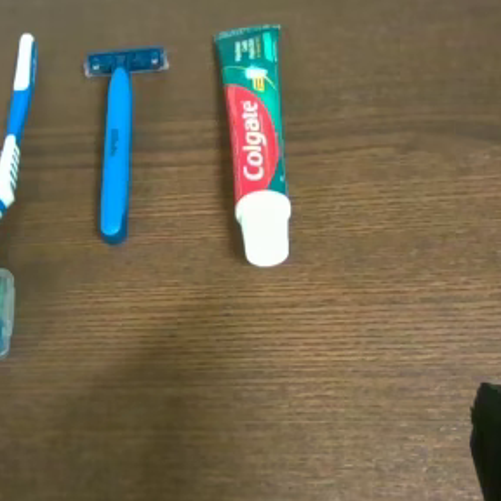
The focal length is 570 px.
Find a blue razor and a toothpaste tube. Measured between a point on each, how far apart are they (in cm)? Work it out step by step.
Blue razor: pixel (113, 65), depth ~ 29.9 cm
Toothpaste tube: pixel (244, 47), depth ~ 28.3 cm
Offset in the image plane ~ 6.7 cm
Depth offset = 29.9 - 28.3 = 1.6 cm
Total distance = sqrt(offset in the image plane**2 + depth offset**2) = sqrt(6.7**2 + 1.6**2) = 6.9 cm
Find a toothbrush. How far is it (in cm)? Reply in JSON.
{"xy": [0, 192], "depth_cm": 25.0}
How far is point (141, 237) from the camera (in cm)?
24.1
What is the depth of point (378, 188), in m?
0.24
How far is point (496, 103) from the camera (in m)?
0.26
